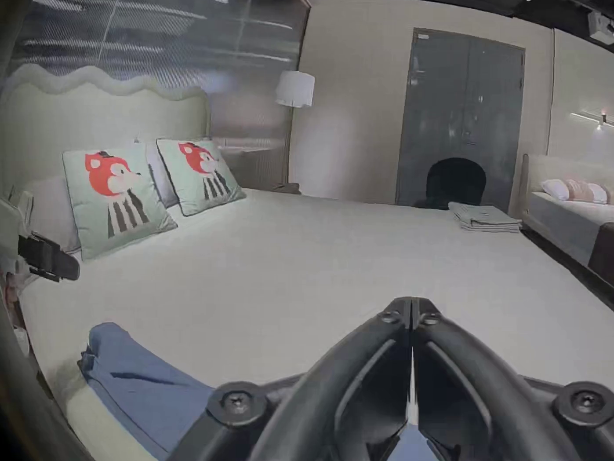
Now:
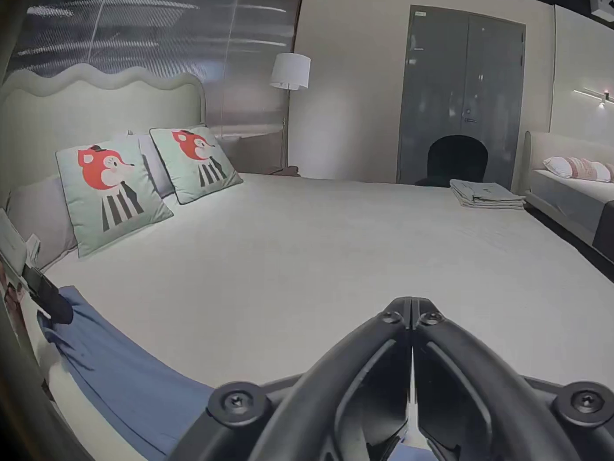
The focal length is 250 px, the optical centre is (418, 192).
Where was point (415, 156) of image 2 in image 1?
[414, 177]
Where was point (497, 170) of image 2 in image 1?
[495, 192]
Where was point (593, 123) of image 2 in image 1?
[591, 144]
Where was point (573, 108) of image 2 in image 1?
[571, 130]
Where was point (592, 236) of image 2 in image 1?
[588, 258]
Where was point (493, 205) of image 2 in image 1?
[490, 228]
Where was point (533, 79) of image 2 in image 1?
[531, 102]
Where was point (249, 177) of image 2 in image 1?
[252, 193]
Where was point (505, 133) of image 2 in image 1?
[503, 155]
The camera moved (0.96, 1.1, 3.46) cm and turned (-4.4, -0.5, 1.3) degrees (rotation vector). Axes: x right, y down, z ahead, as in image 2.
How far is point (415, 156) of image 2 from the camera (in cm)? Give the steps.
In image 1: (414, 177)
Lens distortion: small
Corrected for the turn = (414, 177) rotated by (4.4, 0.5, -1.3) degrees = (416, 158)
Shift in y = 158 - 156 = 2 px, too small to triangulate
Estimated depth ≈ 290.9 cm
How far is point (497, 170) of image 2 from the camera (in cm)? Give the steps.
In image 1: (495, 192)
Lens distortion: small
Corrected for the turn = (495, 192) rotated by (4.4, 0.5, -1.3) degrees = (497, 171)
Shift in y = 171 - 170 = 1 px, too small to triangulate
Estimated depth ≈ 300.4 cm
